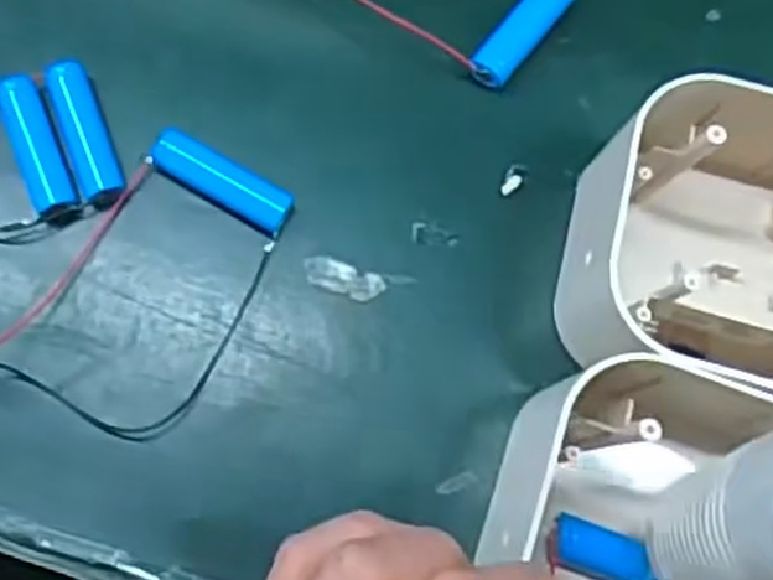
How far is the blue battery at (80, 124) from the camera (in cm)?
34.0
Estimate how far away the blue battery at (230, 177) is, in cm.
33.3
